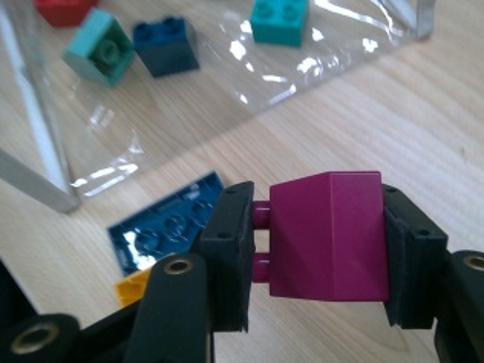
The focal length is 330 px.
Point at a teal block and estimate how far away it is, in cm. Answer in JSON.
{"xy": [98, 52], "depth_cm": 19.4}
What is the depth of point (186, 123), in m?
0.20
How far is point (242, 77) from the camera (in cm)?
21.1
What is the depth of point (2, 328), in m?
0.23
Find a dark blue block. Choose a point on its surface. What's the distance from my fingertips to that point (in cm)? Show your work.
Where the fingertips would meet: at (306, 203), depth ≈ 11.2 cm
Dark blue block: at (164, 40), depth ≈ 19.0 cm
Ahead = object depth − fingertip depth = 19.0 − 11.2 = 7.8 cm
Right of the fingertips ≈ -7.5 cm
Down from the fingertips ≈ -8.9 cm
Total distance = √(ahead² + right² + down²) = √(7.8² + (-7.5)² + (-8.9)²) = 14.0 cm
